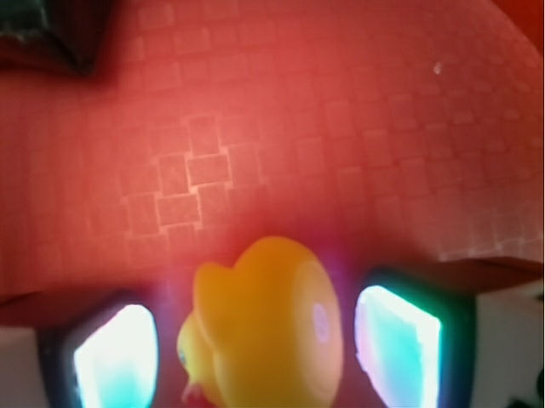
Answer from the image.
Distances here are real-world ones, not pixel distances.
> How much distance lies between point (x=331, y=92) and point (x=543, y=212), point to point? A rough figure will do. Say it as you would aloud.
seventy millimetres
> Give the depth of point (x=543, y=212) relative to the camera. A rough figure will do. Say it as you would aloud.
seventy-one millimetres
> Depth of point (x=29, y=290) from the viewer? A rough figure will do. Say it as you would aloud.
sixty-seven millimetres
